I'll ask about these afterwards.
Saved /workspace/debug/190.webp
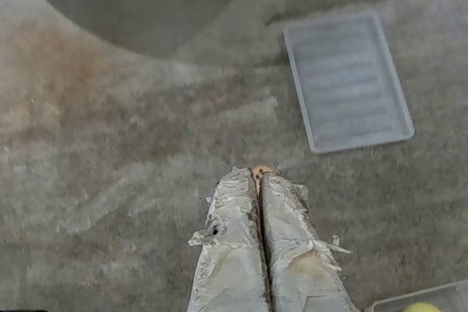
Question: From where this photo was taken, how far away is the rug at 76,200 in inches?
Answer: 27.1 inches

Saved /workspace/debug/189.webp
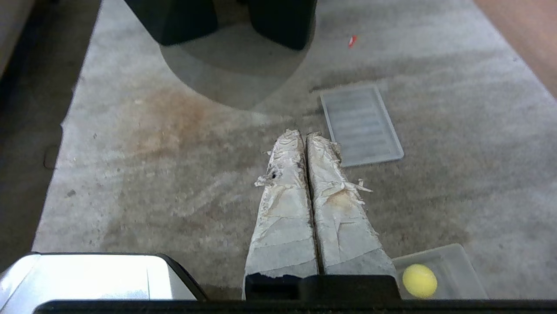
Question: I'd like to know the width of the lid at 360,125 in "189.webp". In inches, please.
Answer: 7.3 inches

